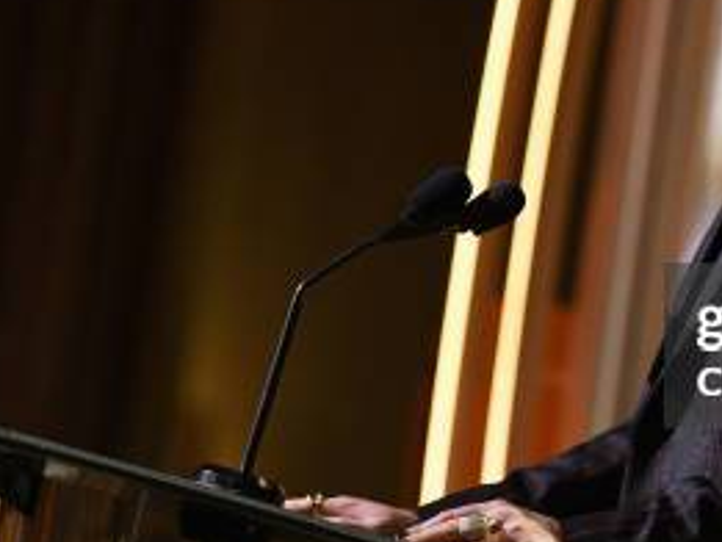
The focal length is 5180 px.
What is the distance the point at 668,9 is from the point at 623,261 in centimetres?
35

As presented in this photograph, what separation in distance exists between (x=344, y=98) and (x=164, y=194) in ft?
2.07

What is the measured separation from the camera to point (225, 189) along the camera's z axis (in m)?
11.7

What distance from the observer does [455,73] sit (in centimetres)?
1094

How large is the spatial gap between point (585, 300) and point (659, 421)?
3316 mm

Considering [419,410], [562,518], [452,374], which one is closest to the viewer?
[562,518]

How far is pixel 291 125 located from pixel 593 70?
3.31m

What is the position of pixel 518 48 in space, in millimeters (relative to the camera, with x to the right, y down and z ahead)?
(202, -286, 6632)

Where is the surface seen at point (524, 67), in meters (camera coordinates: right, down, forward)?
(0.21, -0.26, 6.61)

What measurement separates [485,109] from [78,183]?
522 cm

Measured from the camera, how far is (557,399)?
7.55 m

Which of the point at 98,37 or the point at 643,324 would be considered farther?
the point at 98,37

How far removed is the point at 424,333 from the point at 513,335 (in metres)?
4.00

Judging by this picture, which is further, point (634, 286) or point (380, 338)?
point (380, 338)

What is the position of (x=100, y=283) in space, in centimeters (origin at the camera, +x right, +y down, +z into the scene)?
(-59, 3, 1172)

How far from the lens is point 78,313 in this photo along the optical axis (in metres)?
11.7

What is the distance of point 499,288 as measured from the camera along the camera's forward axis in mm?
6700

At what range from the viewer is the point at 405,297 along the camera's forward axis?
1064 centimetres

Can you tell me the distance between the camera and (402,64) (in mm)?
11174

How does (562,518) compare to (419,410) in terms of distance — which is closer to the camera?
(562,518)

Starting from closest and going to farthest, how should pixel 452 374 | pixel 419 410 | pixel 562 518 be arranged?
pixel 562 518 < pixel 452 374 < pixel 419 410

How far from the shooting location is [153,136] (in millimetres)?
11851

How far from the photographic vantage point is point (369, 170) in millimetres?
11174
